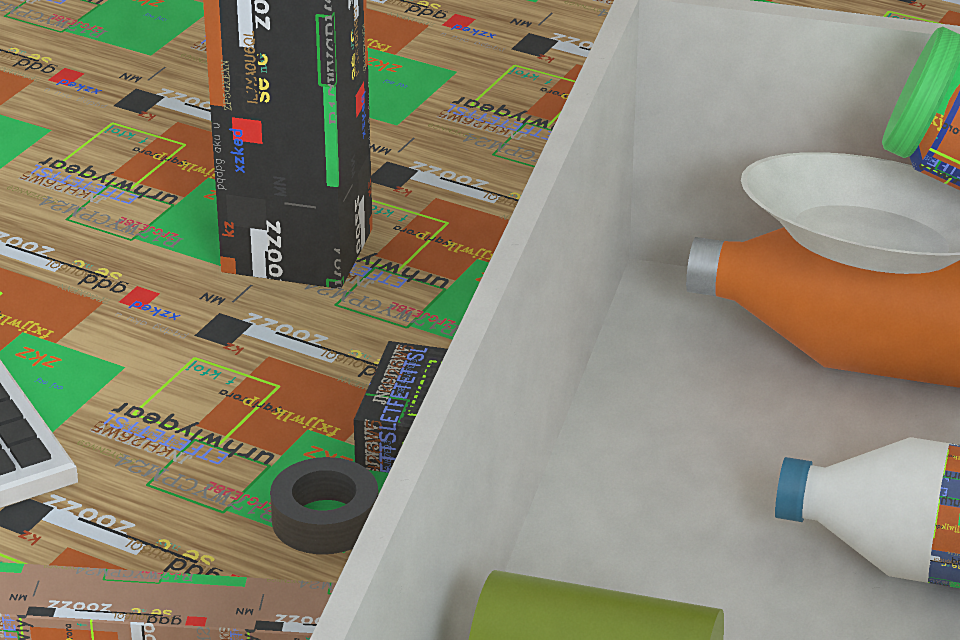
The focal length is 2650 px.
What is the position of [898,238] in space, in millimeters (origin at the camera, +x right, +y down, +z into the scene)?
(212, -41, 1342)

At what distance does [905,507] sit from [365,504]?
263mm

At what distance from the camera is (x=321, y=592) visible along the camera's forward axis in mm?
1206

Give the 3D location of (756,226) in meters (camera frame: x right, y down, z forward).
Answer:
(0.154, -0.052, 1.476)

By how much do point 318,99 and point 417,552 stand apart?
39.7 cm

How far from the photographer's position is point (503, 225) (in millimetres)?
1544

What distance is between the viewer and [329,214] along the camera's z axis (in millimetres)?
1461

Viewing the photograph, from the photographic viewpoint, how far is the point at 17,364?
1.43m

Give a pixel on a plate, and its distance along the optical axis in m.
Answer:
[860,209], 1.376 m

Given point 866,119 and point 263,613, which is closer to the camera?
point 263,613

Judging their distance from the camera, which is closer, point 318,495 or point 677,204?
point 318,495

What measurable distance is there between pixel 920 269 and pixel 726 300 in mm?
188

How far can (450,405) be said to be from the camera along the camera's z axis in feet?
3.66

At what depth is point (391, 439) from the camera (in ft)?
4.39

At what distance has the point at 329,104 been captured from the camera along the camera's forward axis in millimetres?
1421

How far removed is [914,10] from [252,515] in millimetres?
668

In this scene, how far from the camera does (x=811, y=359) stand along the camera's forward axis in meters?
1.43
